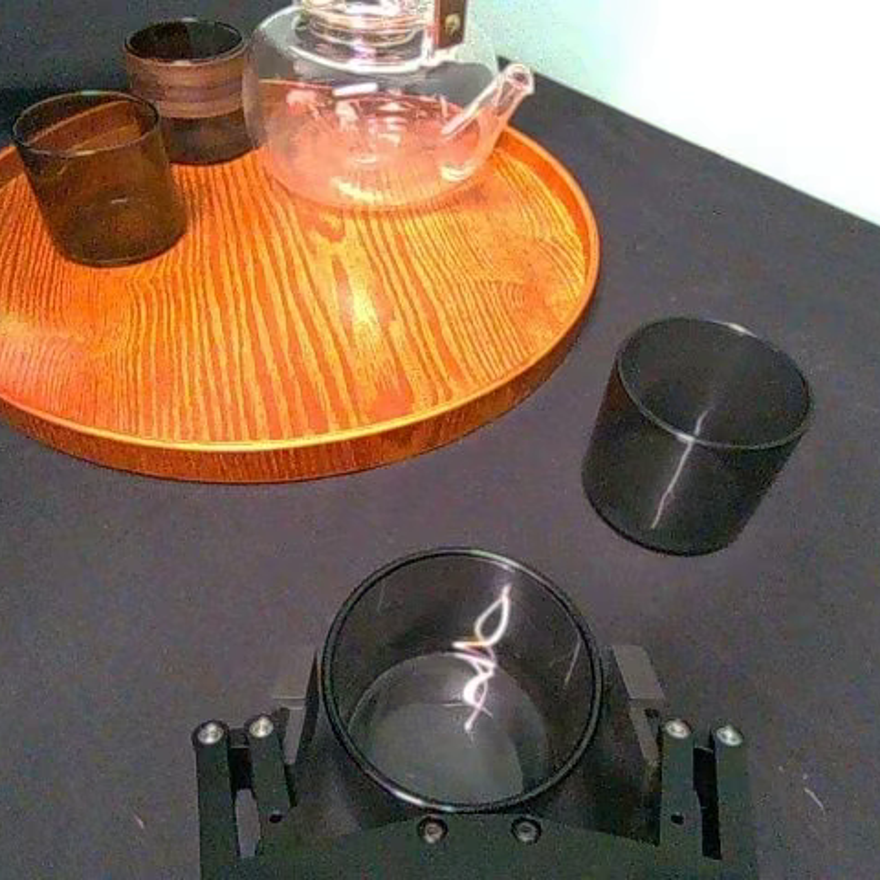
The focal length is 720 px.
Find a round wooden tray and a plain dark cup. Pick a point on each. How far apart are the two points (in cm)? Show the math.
Round wooden tray: at (301, 340), depth ≈ 32.4 cm
Plain dark cup: at (704, 407), depth ≈ 28.4 cm
Offset across the image ≈ 17.0 cm
Depth offset = 32.4 − 28.4 = 4.0 cm
Distance = √(offset across the image² + depth offset²) = √(17.0² + 4.0²) = 17.5 cm
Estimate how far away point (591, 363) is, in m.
0.33
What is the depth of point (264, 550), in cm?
25.3
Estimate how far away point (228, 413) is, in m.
0.29
